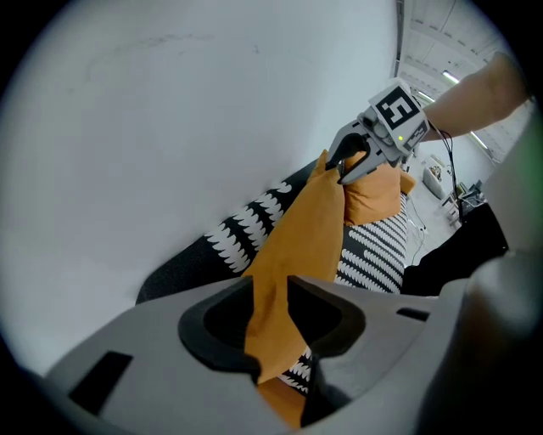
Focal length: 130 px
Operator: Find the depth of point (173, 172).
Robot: 6 in
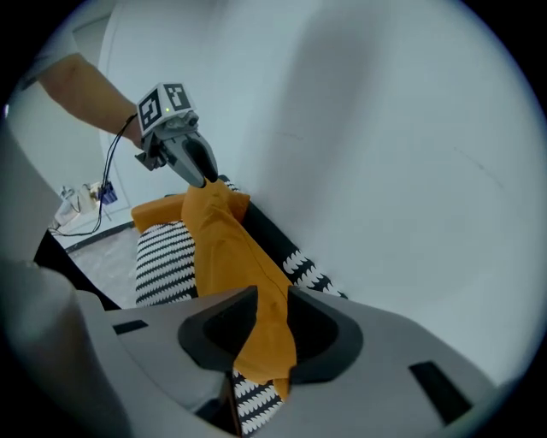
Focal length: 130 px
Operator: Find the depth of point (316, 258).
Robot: 14 in
